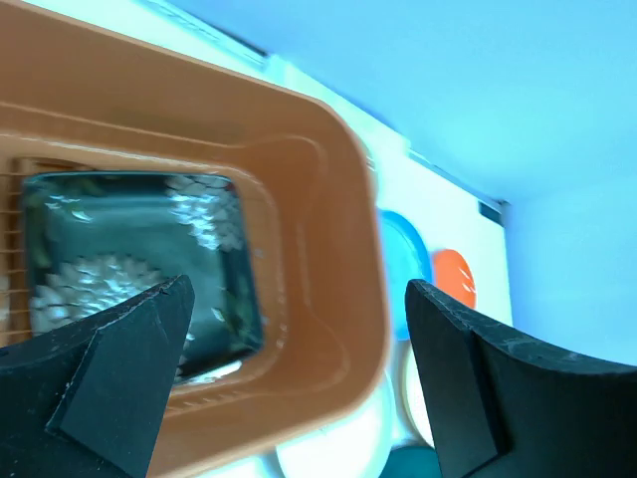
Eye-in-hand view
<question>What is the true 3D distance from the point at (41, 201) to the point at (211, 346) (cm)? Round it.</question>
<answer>19 cm</answer>
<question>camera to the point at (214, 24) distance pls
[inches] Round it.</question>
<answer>21 in</answer>
